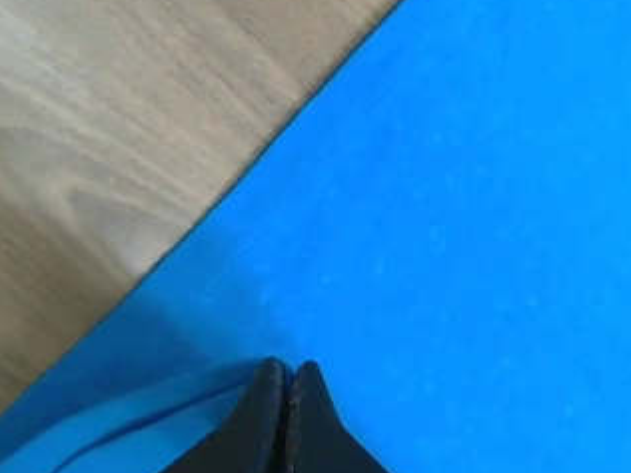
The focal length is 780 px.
Seen from the camera, the surface at column 412, row 436 lies at a depth of 244mm.
Comparing the surface at column 492, row 208 and the surface at column 292, row 12, the smaller distance from the camera belongs to the surface at column 292, row 12.
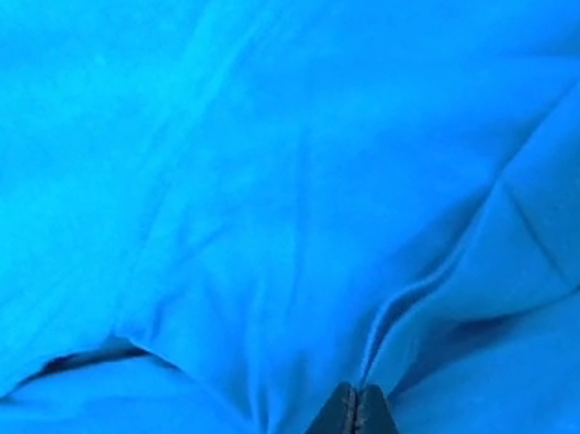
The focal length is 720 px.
Seen from the camera, the surface at column 199, row 269 lies at a depth of 163mm.
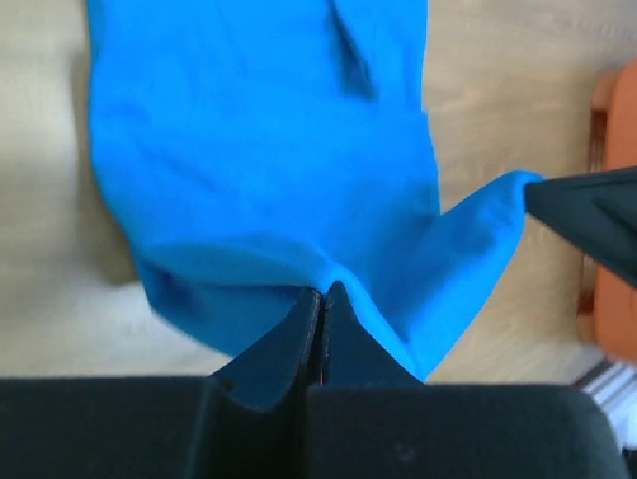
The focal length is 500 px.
Seen from the camera, the surface at column 616, row 31 lies at a depth of 554mm.
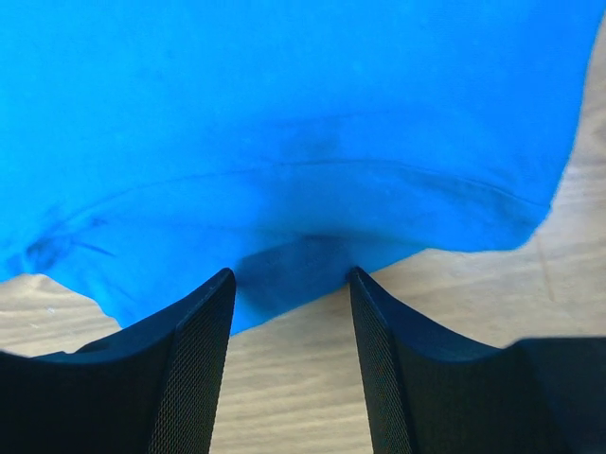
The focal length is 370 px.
Seen from the camera, the surface at column 44, row 54 lies at a depth of 137mm.
